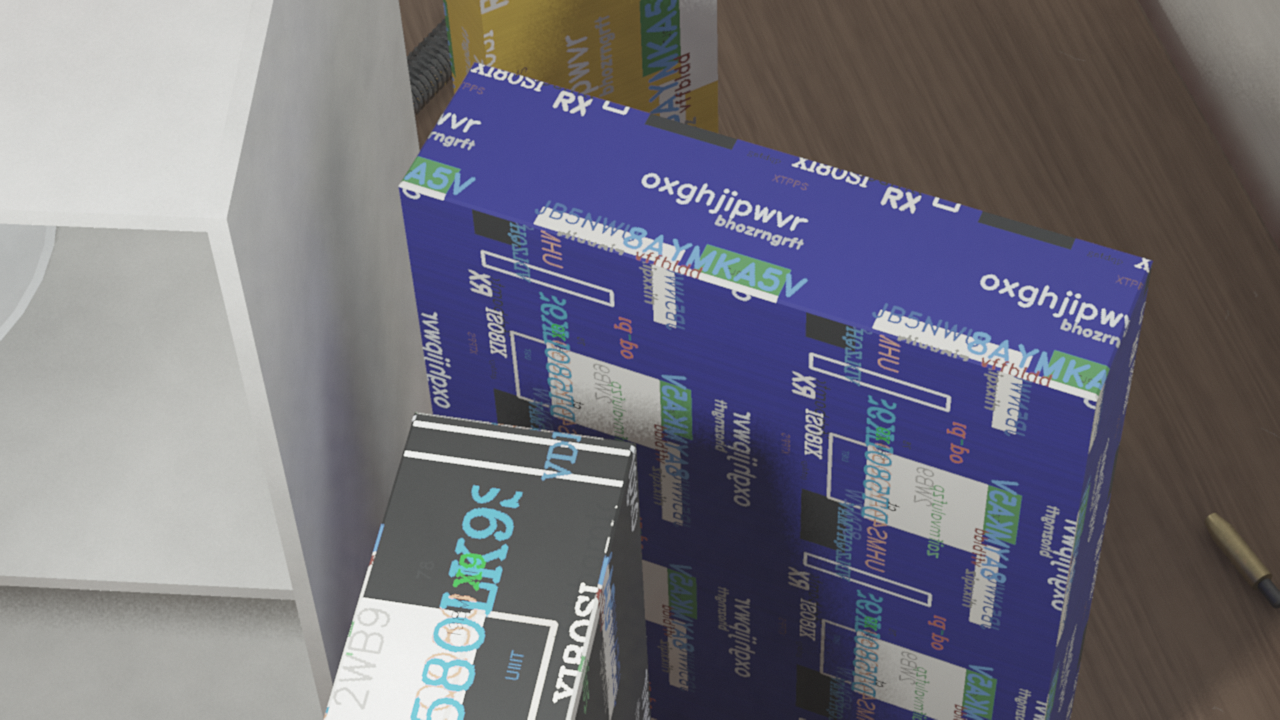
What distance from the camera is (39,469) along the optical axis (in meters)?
0.849

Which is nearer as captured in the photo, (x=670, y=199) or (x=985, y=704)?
(x=670, y=199)

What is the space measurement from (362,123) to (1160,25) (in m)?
0.481

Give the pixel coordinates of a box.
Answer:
(789, 399)

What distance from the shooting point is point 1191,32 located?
1196 millimetres

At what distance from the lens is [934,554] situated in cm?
82.7

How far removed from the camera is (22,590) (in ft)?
3.354

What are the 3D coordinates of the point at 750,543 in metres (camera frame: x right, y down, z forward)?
(0.034, 0.056, 0.863)

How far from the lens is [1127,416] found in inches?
41.86

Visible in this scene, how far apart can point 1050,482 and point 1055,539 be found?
0.026 metres

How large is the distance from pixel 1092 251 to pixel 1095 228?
1.161 ft

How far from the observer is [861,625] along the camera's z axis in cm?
87.4

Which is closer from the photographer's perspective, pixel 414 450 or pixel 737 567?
pixel 414 450

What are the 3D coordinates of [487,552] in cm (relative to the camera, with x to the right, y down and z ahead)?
(-3.7, 4.6, 68.4)

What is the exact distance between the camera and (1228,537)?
1019 mm

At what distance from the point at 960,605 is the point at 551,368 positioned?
14.1cm

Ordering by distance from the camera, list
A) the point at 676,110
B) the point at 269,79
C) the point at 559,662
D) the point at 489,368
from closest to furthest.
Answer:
the point at 559,662, the point at 269,79, the point at 489,368, the point at 676,110

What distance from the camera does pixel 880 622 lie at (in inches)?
34.17
